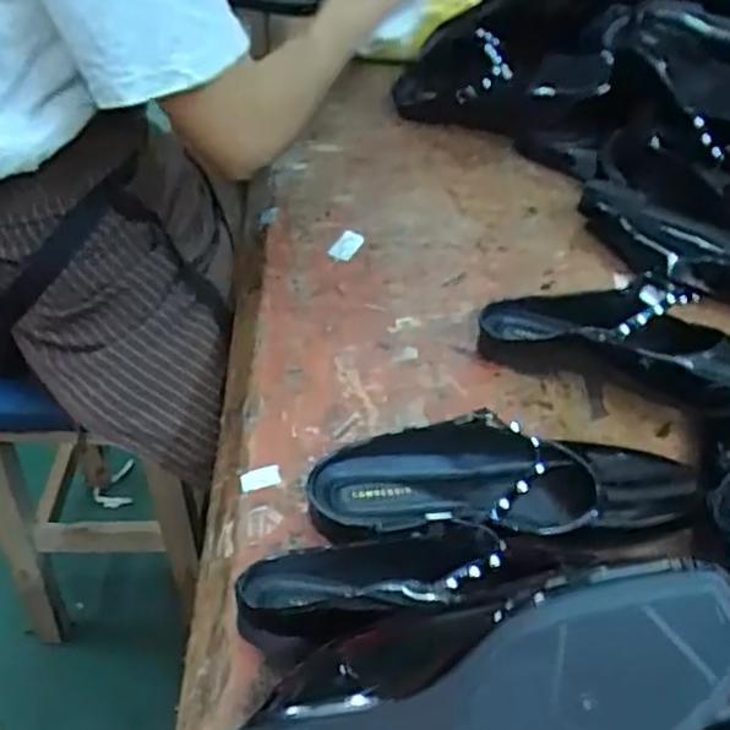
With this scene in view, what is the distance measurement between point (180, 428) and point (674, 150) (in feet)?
1.73

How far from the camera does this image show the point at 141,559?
1088 mm

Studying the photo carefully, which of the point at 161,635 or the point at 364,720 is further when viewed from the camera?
the point at 161,635

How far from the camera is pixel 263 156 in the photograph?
0.66 metres

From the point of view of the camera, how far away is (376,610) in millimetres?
395

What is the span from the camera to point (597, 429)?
0.57 meters

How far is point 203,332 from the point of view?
68.4 centimetres

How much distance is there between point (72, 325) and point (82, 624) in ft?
2.25

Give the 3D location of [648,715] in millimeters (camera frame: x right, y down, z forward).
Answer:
(108, 134, 298)

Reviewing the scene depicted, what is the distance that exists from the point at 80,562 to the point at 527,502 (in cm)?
81.7

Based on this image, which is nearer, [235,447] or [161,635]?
[235,447]

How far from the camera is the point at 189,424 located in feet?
2.25

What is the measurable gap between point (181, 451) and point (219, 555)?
21.1 cm

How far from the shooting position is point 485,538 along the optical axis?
1.465ft

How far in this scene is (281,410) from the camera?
1.811 ft

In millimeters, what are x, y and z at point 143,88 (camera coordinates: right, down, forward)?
(-149, -186, 527)

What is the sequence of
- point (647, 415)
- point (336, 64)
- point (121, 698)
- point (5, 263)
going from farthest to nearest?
point (121, 698)
point (336, 64)
point (5, 263)
point (647, 415)

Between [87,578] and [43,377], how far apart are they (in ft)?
1.83

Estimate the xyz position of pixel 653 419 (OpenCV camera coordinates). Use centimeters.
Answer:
(21.3, 4.0, 57.8)

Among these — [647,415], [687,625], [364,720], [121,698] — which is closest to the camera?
[687,625]

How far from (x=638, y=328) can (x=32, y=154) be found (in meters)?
0.46

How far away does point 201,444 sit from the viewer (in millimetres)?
685

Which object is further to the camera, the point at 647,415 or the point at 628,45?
the point at 628,45
